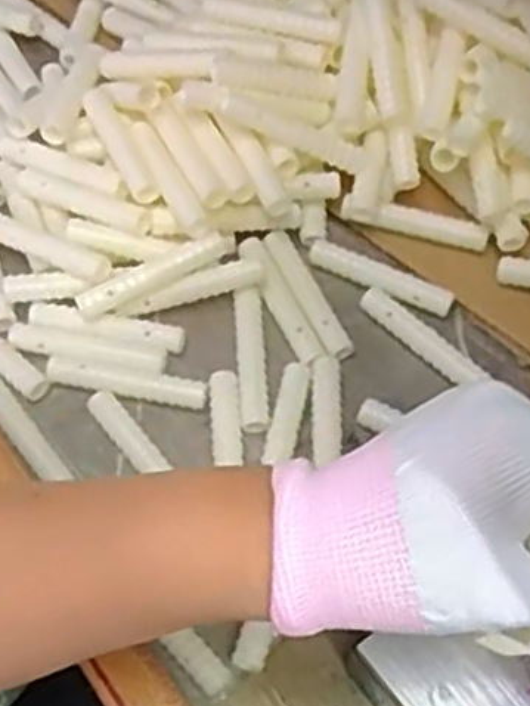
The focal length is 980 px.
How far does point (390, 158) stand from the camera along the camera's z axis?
1.708 feet

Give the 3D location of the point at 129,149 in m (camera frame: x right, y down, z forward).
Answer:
(-0.075, -0.112, 0.549)

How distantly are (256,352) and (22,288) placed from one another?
122 millimetres

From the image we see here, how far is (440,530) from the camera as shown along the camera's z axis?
280 mm

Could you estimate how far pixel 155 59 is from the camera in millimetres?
547

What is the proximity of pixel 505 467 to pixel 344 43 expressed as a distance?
1.050 feet

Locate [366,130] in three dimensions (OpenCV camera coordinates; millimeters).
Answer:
(54, -117, 519)

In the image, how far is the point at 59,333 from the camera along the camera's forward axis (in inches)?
19.65

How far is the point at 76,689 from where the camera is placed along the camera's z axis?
19.62 inches

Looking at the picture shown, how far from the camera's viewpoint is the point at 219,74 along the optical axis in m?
0.510

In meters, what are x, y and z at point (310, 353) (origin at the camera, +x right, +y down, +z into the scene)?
(0.023, 0.001, 0.490)

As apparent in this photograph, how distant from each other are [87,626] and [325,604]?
0.271 feet

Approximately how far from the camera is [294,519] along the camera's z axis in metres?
0.301

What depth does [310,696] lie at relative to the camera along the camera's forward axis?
1.375 feet

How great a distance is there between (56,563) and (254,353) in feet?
0.657

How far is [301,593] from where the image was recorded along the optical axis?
0.294 meters

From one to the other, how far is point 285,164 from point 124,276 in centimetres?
10.1

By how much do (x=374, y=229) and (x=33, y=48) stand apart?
0.235 meters
